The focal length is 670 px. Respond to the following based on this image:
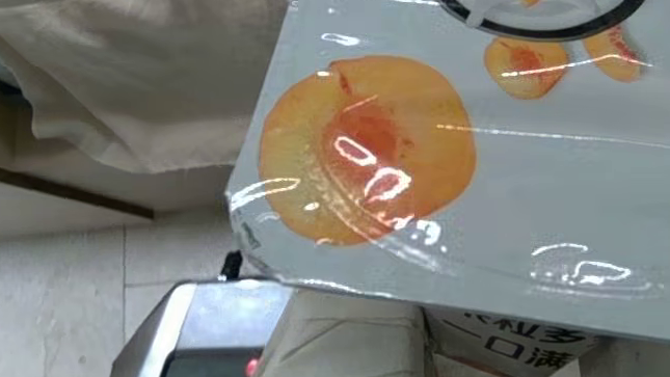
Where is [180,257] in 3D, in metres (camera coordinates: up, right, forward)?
(-0.122, -0.271, 1.266)

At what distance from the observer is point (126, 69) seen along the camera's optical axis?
78.8 centimetres

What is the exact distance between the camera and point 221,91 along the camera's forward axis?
80.8cm

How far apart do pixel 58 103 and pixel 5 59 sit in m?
0.080

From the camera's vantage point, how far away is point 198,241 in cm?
126.0

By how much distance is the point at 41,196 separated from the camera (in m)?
0.975

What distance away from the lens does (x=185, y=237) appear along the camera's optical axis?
126.6 centimetres

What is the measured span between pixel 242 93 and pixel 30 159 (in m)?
0.291

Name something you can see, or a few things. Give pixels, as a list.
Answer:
- cup (534, 82)

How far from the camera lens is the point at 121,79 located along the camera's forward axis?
0.801 m

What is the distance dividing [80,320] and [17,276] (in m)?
0.151

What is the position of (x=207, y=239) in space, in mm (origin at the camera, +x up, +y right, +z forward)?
(-90, -222, 1256)

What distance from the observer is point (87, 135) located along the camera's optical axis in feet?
2.800

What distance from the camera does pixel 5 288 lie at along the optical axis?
1347 millimetres
